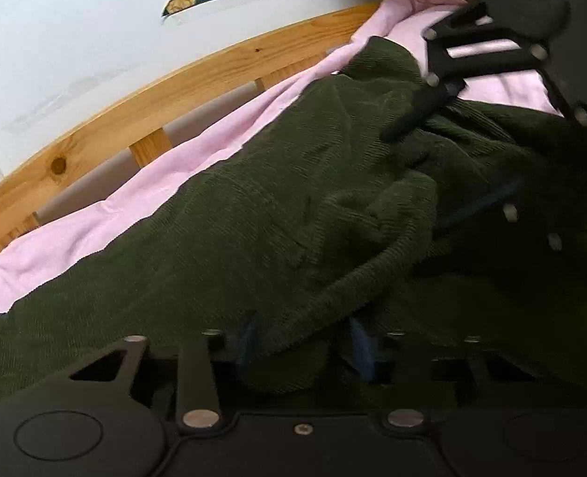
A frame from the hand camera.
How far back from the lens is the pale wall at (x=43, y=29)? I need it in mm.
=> The z-distance from the camera to the pale wall at (x=43, y=29) is 312 millimeters.
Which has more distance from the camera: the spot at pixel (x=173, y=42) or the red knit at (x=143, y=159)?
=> I'd need a view that shows the red knit, and this one doesn't.
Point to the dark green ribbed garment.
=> (x=230, y=230)
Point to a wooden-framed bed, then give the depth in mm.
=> (x=123, y=117), 362 millimeters
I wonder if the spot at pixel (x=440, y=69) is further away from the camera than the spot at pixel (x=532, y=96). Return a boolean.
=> False
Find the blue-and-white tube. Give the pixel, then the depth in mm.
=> I can't see the blue-and-white tube here.
